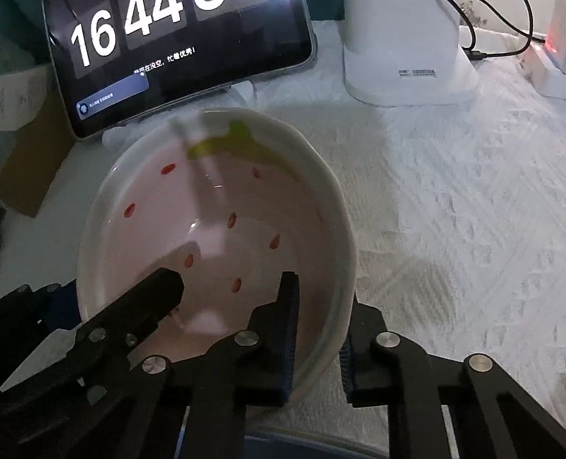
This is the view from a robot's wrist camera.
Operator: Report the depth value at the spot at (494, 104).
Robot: 163 mm
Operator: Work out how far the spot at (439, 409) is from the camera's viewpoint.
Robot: 51 mm
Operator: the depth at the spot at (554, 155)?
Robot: 133 mm
